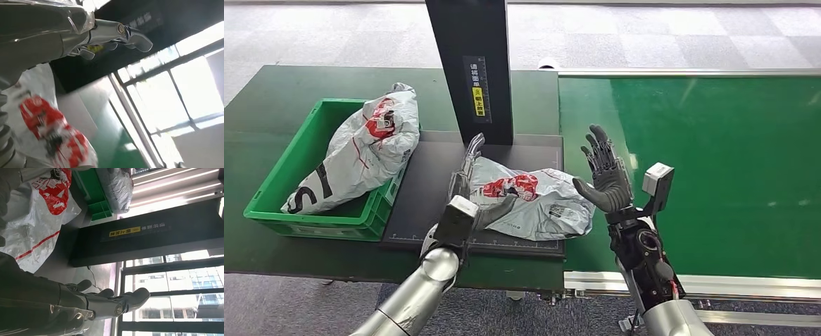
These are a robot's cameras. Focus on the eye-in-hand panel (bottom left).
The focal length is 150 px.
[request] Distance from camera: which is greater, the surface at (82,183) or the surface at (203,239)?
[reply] the surface at (82,183)
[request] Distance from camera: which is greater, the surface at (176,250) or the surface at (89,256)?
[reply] the surface at (89,256)
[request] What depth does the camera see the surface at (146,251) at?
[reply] 0.36 meters
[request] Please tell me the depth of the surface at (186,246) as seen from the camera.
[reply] 0.33 meters
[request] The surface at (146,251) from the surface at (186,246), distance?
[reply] 0.09 meters
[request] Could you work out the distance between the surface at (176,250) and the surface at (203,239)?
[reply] 0.06 meters
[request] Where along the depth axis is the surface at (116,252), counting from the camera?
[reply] 0.38 meters
